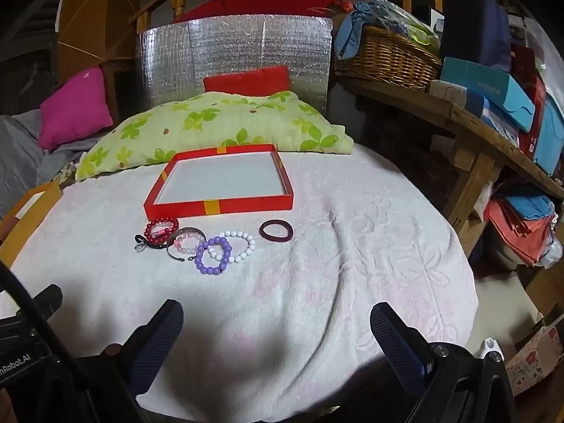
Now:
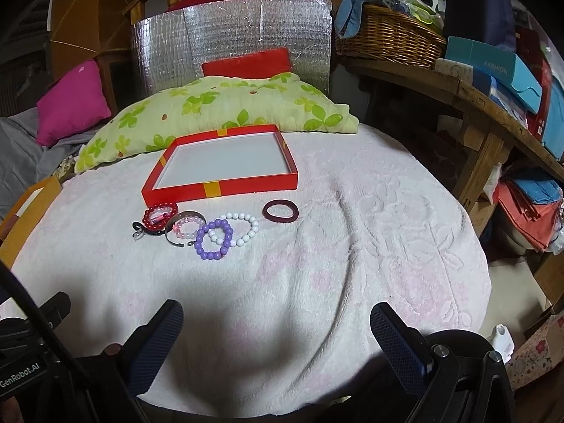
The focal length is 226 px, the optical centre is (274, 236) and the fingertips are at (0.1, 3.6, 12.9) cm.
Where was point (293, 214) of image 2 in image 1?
[288, 234]
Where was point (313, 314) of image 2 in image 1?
[305, 327]
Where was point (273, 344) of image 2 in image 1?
[268, 354]
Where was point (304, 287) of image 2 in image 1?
[297, 302]
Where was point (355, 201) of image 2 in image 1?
[346, 222]
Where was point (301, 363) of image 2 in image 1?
[293, 371]
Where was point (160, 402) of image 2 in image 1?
[155, 407]
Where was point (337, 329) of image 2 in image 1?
[327, 341]
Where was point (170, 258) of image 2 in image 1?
[171, 271]
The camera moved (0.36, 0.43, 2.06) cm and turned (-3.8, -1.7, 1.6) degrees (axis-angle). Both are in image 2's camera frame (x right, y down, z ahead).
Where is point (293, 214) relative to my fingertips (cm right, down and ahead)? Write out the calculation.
In image 1: (288, 234)
Lens distortion: small
With the camera's turn undone = (288, 234) rotated by (3.8, 1.7, -1.6) degrees = (295, 218)
Disparity in y = 218 − 214 = 4 px, too small to triangulate
Depth by eye ≈ 31.8 cm
Right of the camera = (x − centre x) × depth / focal length = (293 − 274) × 31.8 / 226 = 2.7 cm
Down from the camera = (y − centre y) × depth / focal length = (214 − 236) × 31.8 / 226 = -3.1 cm
Offset = (right, down, depth) − fingertips = (2.7, -3.1, 31.8) − (0.1, 3.6, 12.9) = (2.6, -6.7, 18.9) cm
Would closing now pinch that exact spot? no
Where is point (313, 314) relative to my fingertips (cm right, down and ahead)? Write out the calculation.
In image 1: (305, 327)
Lens distortion: small
With the camera's turn undone = (305, 327) rotated by (3.8, 1.7, -1.6) degrees = (313, 309)
Disparity in y = 309 − 314 = -5 px, too small to triangulate
Depth by eye ≈ 22.6 cm
Right of the camera ≈ 4.1 cm
Down from the camera ≈ 8.3 cm
Offset = (right, down, depth) − fingertips = (4.1, 8.3, 22.6) − (0.1, 3.6, 12.9) = (4.0, 4.7, 9.7) cm
Would closing now pinch that exact spot? no
